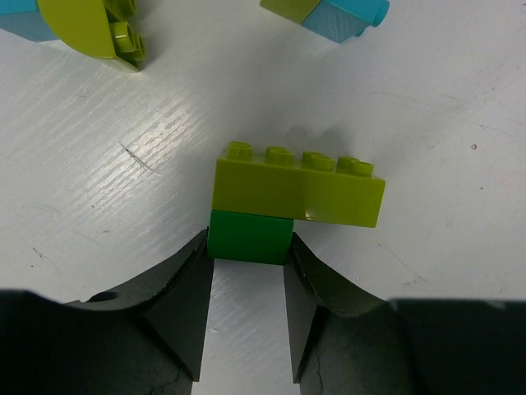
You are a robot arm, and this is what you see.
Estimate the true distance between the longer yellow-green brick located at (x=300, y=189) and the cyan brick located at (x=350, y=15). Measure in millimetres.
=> 62mm.
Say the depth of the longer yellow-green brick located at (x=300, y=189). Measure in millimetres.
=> 120mm.
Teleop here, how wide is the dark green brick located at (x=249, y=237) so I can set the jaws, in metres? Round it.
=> 0.02m.
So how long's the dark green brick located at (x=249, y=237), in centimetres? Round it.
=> 3cm.
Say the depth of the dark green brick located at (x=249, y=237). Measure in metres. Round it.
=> 0.12m.
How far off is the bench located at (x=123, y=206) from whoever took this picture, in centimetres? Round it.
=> 15cm.
